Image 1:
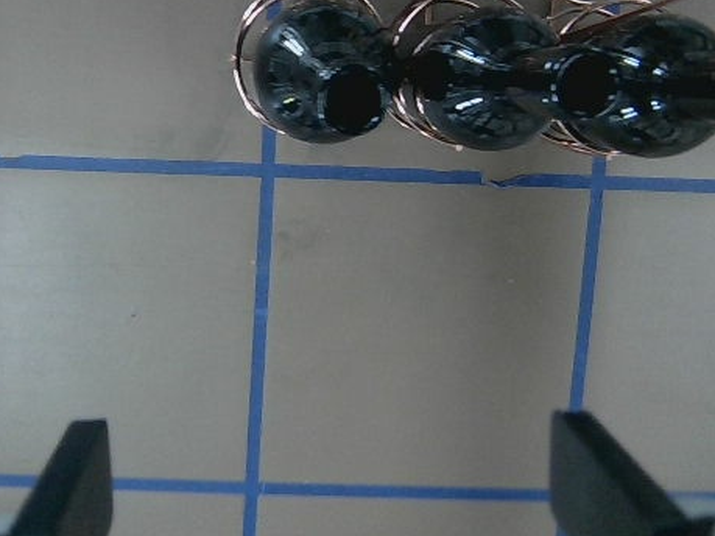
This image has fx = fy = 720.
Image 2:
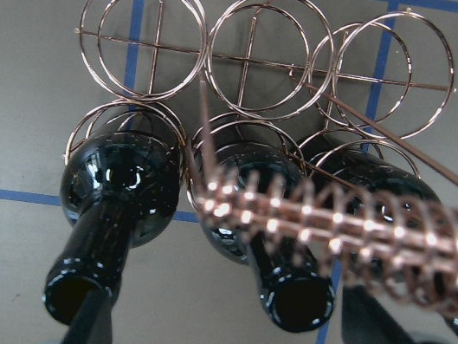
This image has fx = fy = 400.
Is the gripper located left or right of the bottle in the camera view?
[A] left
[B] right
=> [B]
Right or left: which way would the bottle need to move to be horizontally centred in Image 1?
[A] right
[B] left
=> [B]
